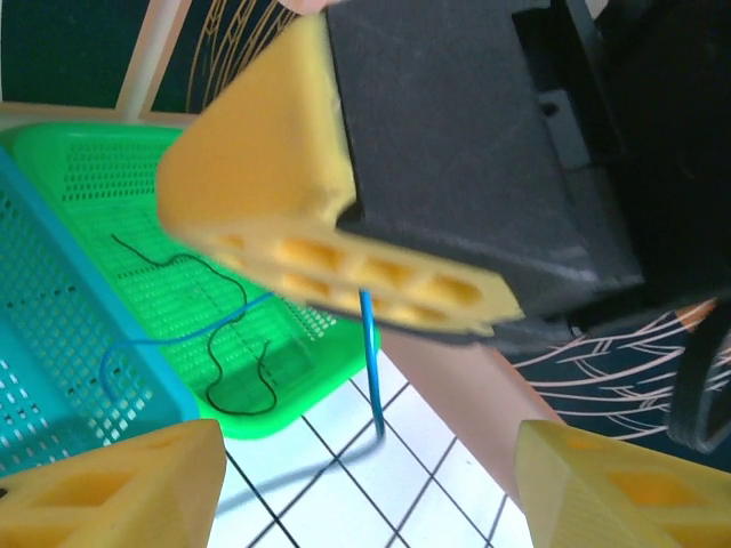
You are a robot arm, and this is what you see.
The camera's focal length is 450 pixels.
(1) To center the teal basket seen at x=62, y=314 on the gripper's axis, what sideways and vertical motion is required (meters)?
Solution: 0.243 left, 0.114 down
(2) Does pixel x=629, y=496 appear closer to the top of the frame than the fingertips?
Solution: no
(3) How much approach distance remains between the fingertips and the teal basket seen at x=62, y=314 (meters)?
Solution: 0.237
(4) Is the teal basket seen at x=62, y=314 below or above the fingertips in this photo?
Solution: above
